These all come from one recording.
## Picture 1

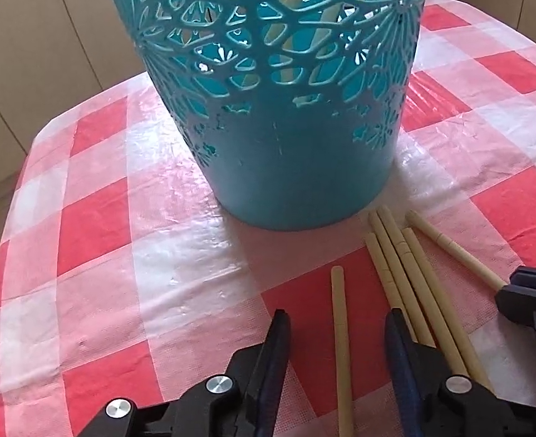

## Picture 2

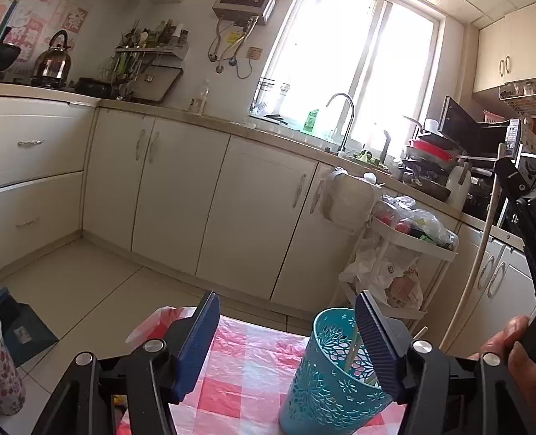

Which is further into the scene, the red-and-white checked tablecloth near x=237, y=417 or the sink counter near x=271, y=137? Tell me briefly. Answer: The sink counter is further.
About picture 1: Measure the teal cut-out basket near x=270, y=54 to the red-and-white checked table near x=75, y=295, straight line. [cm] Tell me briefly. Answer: Somewhere around 15.5 cm.
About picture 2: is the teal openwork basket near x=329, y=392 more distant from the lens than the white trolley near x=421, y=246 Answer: No.
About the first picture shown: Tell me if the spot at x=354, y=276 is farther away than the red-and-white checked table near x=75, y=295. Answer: No.
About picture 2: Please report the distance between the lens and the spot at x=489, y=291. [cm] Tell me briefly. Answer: Approximately 66.9 cm.
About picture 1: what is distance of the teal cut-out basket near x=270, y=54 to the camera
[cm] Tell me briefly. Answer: About 8.4 cm.
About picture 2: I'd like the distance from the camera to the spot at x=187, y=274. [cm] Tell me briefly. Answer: It's about 118.1 cm away.
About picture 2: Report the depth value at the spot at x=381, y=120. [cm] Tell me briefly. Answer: Roughly 150.7 cm.
